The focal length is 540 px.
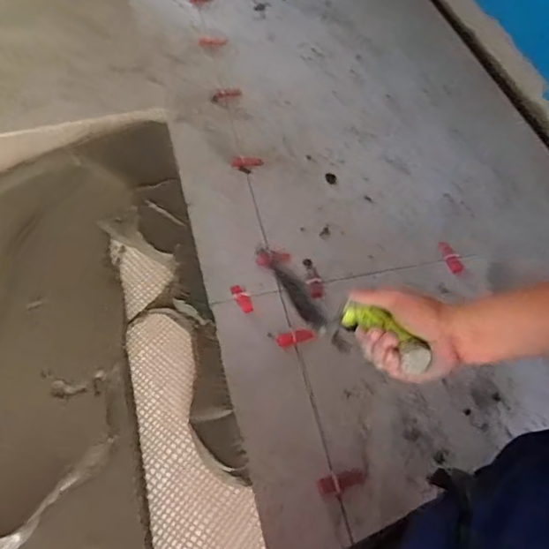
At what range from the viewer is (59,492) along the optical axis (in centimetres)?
51.0

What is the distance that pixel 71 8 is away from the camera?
1.811m

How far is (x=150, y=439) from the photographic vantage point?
546 mm

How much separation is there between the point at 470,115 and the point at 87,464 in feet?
4.257

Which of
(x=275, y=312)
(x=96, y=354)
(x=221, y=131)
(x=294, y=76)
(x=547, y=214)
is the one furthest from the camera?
(x=294, y=76)

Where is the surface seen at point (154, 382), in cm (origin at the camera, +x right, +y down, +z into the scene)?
(-12.9, 11.6, 58.1)

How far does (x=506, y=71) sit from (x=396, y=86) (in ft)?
0.991

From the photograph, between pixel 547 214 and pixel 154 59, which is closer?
pixel 547 214

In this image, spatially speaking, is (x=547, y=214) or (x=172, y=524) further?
(x=547, y=214)

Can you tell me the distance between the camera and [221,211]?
3.949 feet

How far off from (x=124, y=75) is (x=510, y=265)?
43.34 inches

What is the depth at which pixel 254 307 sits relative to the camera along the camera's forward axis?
41.69 inches

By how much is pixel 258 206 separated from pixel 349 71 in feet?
1.915

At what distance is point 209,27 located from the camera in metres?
1.659

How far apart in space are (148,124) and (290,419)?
1.733 feet

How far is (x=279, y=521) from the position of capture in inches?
31.49

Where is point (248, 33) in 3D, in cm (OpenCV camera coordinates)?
(-8.0, -74.4, 166.6)

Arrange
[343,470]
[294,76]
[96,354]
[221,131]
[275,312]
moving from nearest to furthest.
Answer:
[96,354]
[343,470]
[275,312]
[221,131]
[294,76]

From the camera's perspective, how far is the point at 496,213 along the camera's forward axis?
3.999ft

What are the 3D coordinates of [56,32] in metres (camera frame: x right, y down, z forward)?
(-0.668, -0.744, 1.660)

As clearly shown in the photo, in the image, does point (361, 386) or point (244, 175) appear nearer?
point (361, 386)

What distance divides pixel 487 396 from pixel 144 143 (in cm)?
71.2

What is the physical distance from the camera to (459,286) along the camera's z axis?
3.530ft
